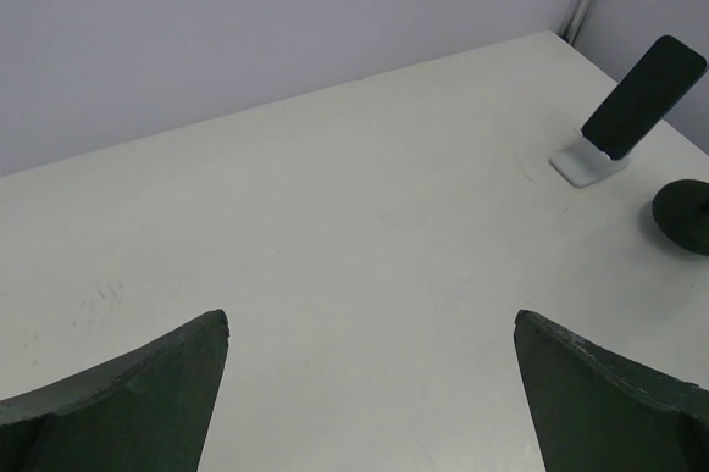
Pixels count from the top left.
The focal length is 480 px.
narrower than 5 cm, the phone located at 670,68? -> no
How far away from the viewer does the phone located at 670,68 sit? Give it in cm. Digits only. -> 56.1
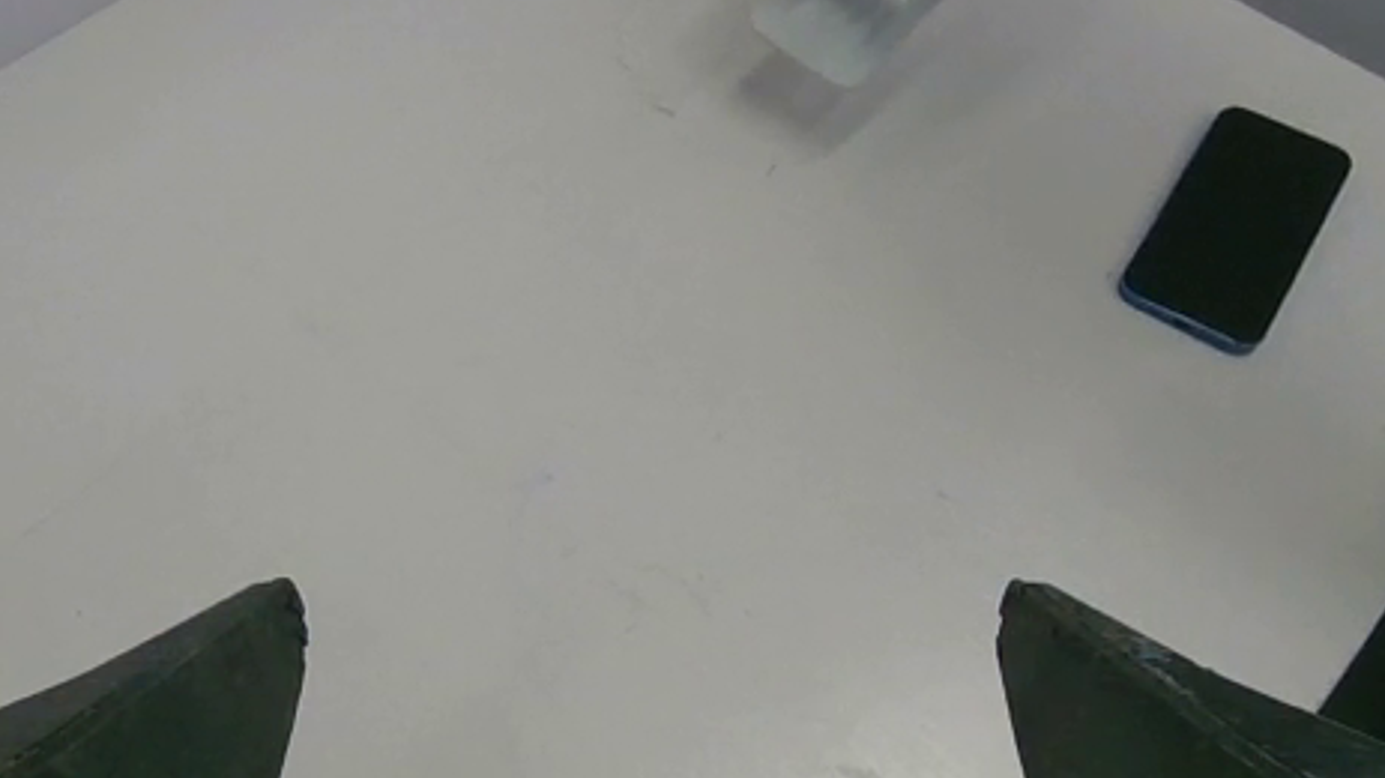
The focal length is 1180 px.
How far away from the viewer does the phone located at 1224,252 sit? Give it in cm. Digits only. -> 56.5
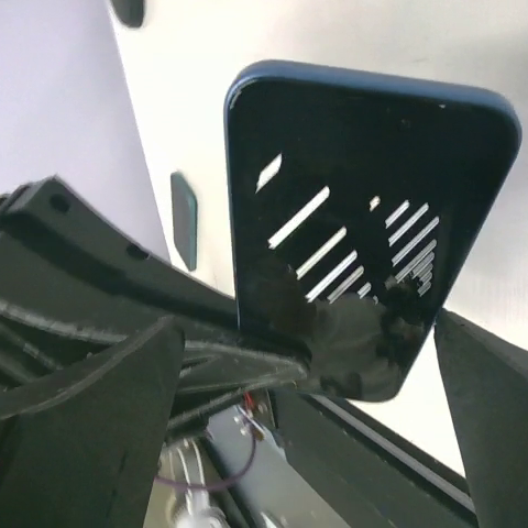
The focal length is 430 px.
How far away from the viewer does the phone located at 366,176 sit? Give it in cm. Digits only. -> 11.1
